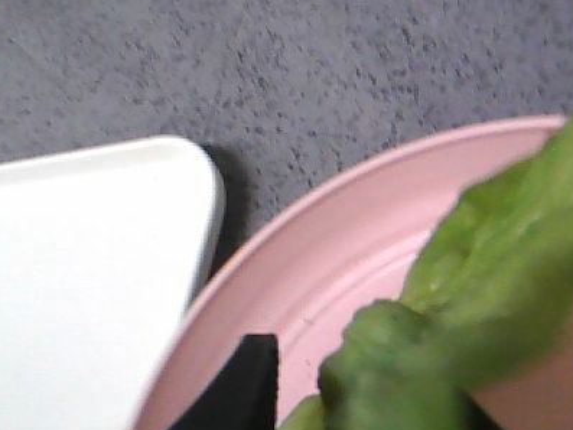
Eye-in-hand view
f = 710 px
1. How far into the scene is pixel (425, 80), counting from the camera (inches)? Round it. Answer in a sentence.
The distance from the camera to pixel (425, 80) is 9 inches.
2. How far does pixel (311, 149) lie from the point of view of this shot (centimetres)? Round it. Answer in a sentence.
Looking through the camera, pixel (311, 149) is about 25 centimetres away.
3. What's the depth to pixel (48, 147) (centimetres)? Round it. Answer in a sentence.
The estimated depth of pixel (48, 147) from the camera is 33 centimetres.
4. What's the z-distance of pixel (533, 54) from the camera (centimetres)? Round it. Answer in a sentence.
The distance from the camera to pixel (533, 54) is 22 centimetres.
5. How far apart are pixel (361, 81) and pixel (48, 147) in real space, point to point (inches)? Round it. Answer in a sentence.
Between pixel (361, 81) and pixel (48, 147), the distance is 6 inches.
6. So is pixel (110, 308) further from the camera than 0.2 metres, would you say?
yes
